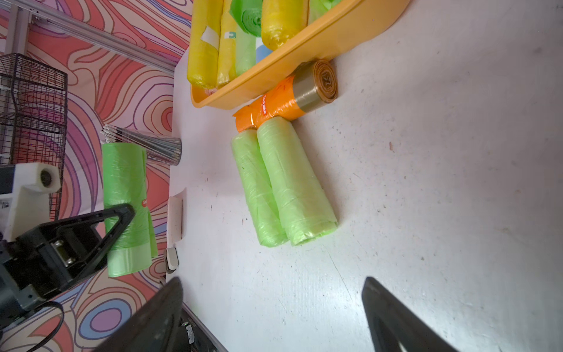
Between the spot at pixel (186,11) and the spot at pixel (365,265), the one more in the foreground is the spot at pixel (365,265).
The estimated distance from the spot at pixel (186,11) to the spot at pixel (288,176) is 61 centimeters.
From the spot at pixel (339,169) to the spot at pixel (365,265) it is 9 centimeters.
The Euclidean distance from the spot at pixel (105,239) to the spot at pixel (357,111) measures 31 centimeters.
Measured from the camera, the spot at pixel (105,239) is 22 centimeters away.
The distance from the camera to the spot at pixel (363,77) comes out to 20 centimeters.
